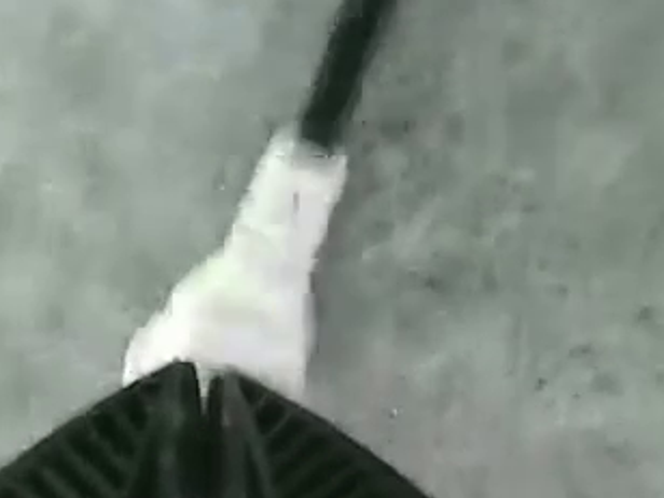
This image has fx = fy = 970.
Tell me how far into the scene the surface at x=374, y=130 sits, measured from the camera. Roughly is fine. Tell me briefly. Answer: Around 11 centimeters.
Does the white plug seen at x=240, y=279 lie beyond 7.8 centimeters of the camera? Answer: Yes
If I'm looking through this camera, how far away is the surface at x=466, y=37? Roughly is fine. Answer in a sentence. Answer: Its depth is about 11 centimeters.
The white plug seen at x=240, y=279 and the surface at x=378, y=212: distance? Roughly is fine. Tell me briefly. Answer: Best guess: 2 centimeters.
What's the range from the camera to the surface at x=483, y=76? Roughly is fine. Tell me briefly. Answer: 11 centimeters from the camera.
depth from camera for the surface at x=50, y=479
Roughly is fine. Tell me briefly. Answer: 10 centimeters, roughly.
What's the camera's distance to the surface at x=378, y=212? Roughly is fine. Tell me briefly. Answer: Around 12 centimeters.
